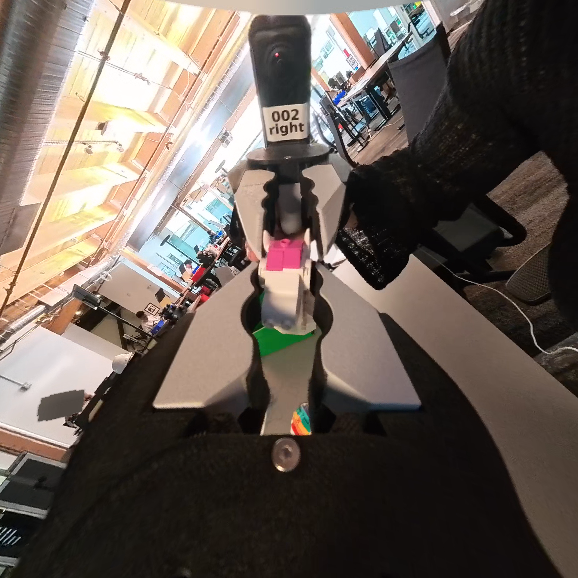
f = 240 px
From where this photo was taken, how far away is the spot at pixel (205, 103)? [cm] Approx. 484.9cm
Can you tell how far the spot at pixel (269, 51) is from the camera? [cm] Approx. 17.2cm
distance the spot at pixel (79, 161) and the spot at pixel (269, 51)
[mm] Approx. 5697mm
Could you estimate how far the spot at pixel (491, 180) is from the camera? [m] Approx. 0.286m
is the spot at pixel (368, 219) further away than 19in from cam No
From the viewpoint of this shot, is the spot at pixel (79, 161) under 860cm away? Yes
